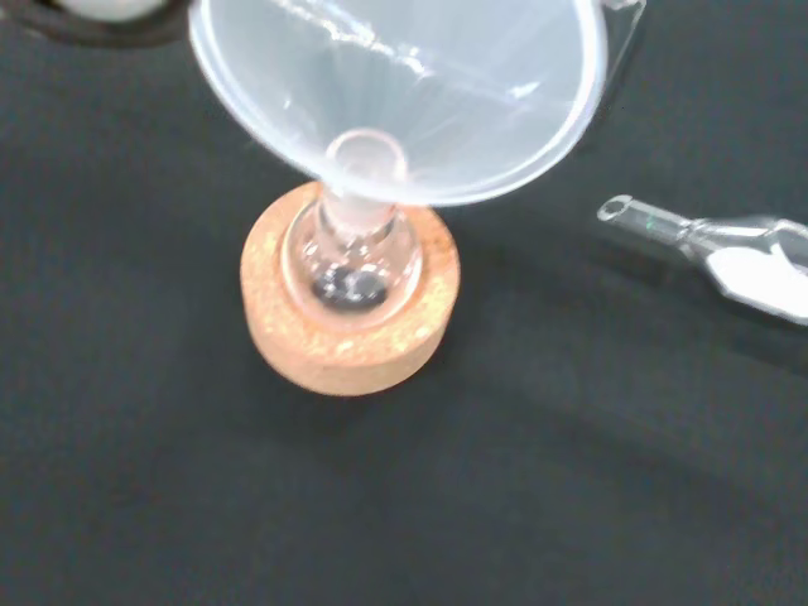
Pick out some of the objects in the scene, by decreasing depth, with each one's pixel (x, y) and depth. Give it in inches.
- clear glass tube: [758, 261]; 12.5 in
- cork ring stand: [312, 356]; 10.3 in

